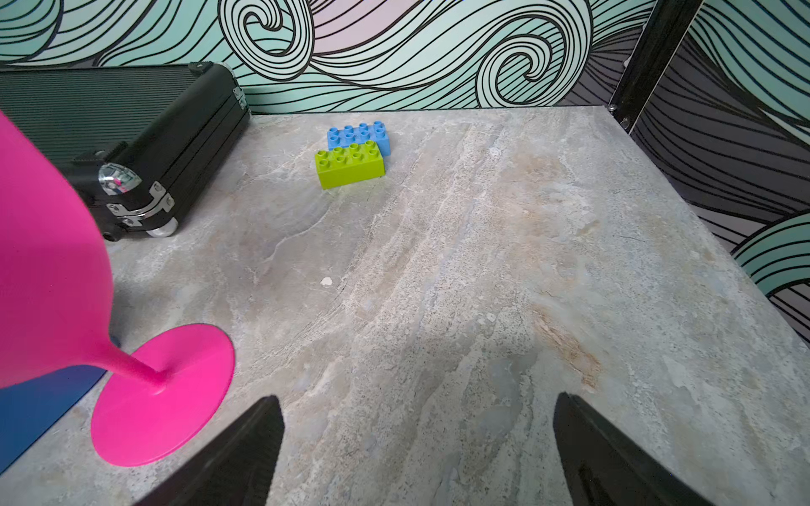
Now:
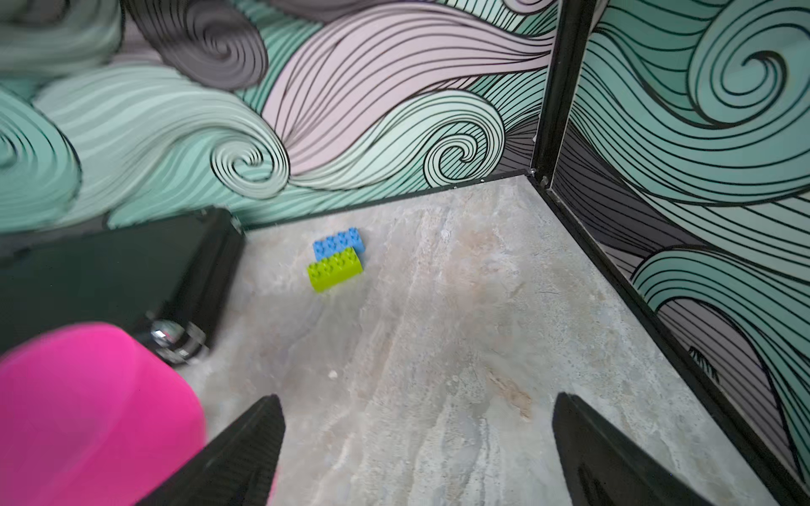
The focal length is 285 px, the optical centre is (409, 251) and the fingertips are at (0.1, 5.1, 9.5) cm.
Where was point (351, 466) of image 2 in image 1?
[332, 398]
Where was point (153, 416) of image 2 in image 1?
out of view
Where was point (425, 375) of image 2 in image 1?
[450, 305]
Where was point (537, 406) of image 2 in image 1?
[608, 375]
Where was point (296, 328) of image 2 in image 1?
[291, 222]
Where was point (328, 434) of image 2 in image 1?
[307, 350]
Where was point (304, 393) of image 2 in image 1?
[286, 296]
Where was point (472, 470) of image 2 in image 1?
[504, 441]
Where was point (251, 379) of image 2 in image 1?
[223, 267]
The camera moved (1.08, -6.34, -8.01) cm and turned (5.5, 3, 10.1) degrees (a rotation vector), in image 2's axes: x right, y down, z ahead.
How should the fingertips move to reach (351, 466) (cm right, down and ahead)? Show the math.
Same point in image 1: (332, 398)
Lens distortion: small, but non-square pixels can throw off triangulation
Depth: about 23.4 cm
Right of the camera: about -4.8 cm
Down from the camera: about 16.6 cm
From the fingertips = (right, down, depth) - fingertips = (-4.8, 16.6, 23.4) - (0.1, 5.1, 9.5) = (-4.9, 11.5, 13.9) cm
Would closing now pinch that exact spot? no
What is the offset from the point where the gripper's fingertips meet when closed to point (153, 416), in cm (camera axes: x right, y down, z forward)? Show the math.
Same point in image 1: out of view, so can't triangulate
Depth: about 14.4 cm
Right of the camera: about -13.0 cm
Down from the camera: about 7.8 cm
From the fingertips = (right, down, depth) - fingertips = (-13.0, 7.8, 14.4) - (0.1, 5.1, 9.5) = (-13.1, 2.7, 4.9) cm
Would closing now pinch that exact spot? no
